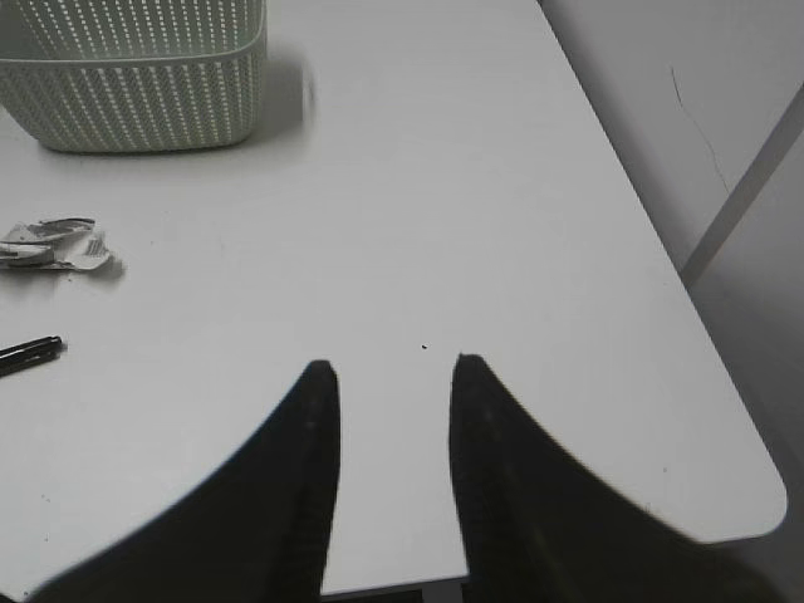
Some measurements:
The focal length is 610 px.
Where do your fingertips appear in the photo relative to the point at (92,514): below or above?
Above.
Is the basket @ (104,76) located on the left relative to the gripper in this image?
Yes.
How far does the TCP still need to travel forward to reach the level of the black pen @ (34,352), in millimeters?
224 mm.
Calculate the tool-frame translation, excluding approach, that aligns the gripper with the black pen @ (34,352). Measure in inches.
8.4 in to the left; 4.7 in down.
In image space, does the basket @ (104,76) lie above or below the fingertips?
Above.
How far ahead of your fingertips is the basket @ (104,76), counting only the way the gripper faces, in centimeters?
34.6 cm.
